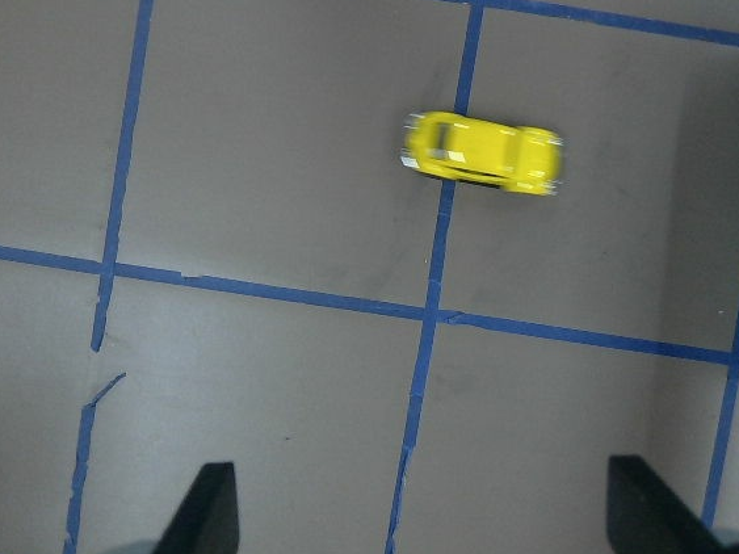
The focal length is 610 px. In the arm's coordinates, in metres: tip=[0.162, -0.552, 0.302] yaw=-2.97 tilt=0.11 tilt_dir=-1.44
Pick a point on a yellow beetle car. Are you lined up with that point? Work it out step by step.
Yellow beetle car: pixel (446, 146)
Where the gripper would land: (389, 336)
Error right in the image ≈ 0.044 m
Error up in the image ≈ 0.139 m
Image right, in the arm's axes = (cos(yaw), sin(yaw)) = (cos(-2.97), sin(-2.97)) = (-0.985, -0.171)
Image up, in the arm's axes = (-sin(yaw), cos(yaw)) = (0.171, -0.985)
Move = error right × image right + error up × image up = 0.044 × (-0.985, -0.171) + 0.139 × (0.171, -0.985) = (-0.020, -0.144) m
New position = tip + move = (0.162, -0.552) + (-0.020, -0.144) = (0.142, -0.696) m
Distance to move = √((-0.020)² + (-0.144)²) = 0.145 m
Lined up (within 0.02 m)? 0.145 ≥ 0.02, so no
